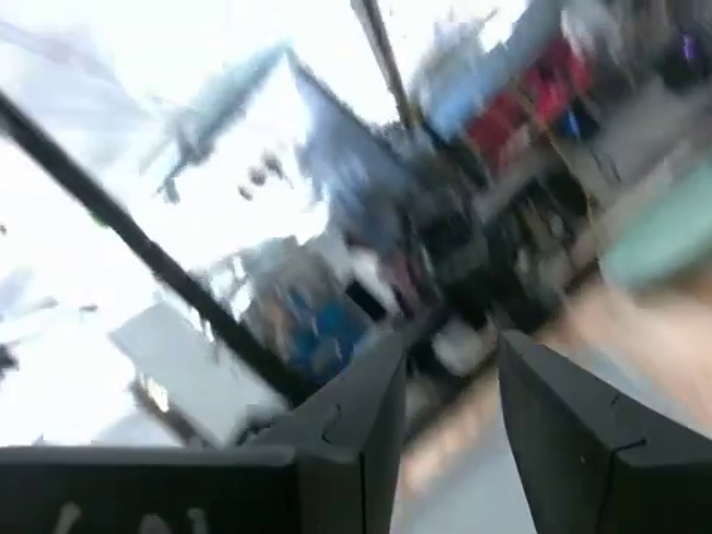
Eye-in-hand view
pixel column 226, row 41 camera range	3.3 metres
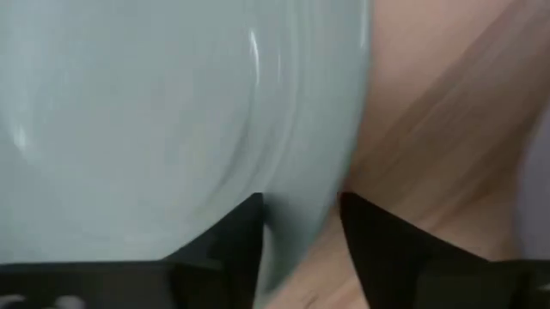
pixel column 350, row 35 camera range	0.1 metres
